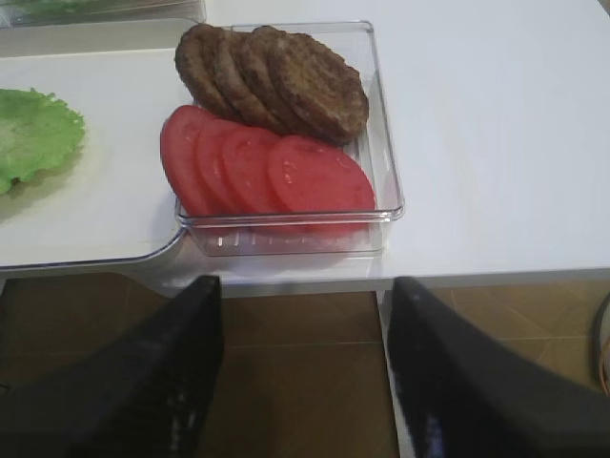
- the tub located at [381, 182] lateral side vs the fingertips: Right.
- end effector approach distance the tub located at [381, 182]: 8 in.
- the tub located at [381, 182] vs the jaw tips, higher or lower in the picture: Higher.
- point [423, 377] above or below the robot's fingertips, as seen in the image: Below.
